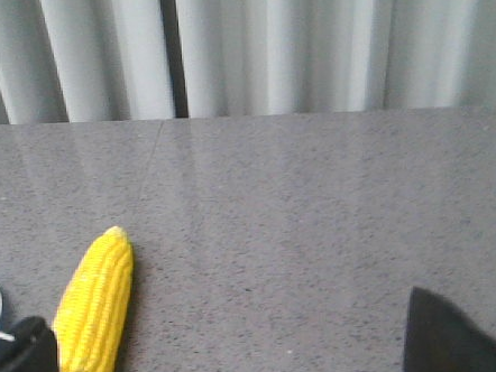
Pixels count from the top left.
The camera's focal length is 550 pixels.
The distance from the fingertips to the corn is 299 millimeters.
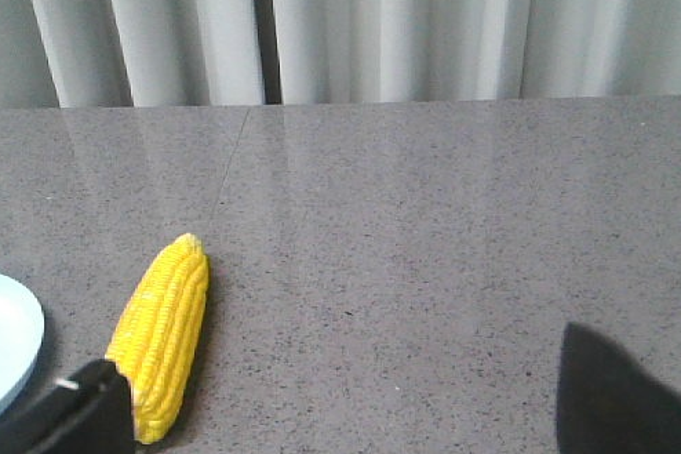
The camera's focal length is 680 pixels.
The distance from the fingertips to the corn is 298 millimeters.
